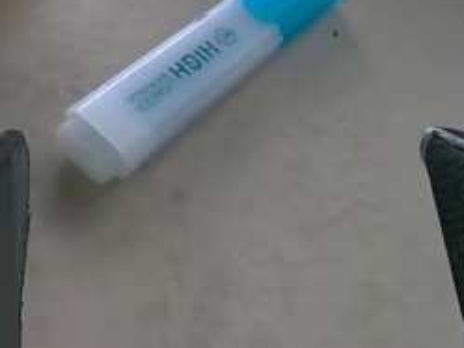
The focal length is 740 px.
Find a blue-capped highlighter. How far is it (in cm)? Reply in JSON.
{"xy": [131, 116], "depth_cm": 18.7}
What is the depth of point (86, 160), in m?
0.187
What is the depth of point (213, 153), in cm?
19.6
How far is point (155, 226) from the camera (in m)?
0.183
